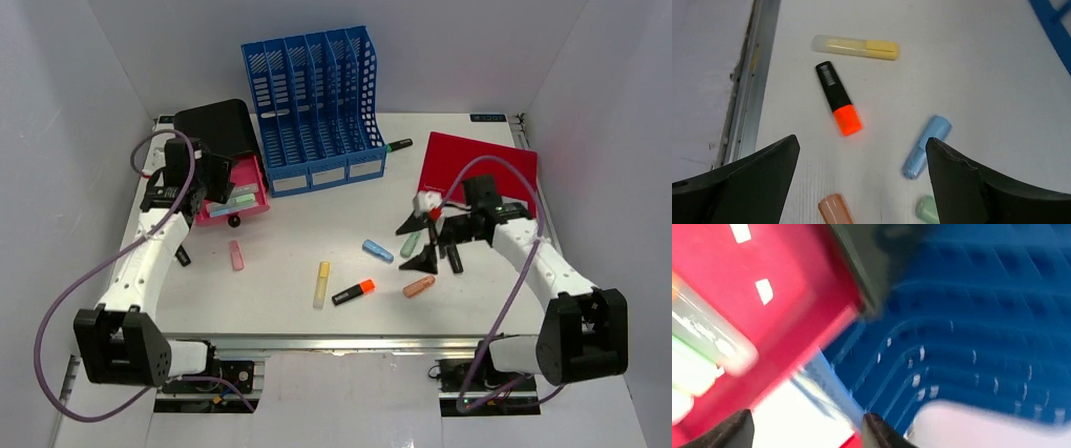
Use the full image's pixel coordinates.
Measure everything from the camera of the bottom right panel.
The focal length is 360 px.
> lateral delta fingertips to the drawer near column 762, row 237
The off-center distance of the drawer near column 762, row 237 from the gripper centerline is 2.6 centimetres to the left.
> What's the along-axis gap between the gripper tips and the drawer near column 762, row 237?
The approach-axis offset between the TCP and the drawer near column 762, row 237 is 9.8 centimetres.
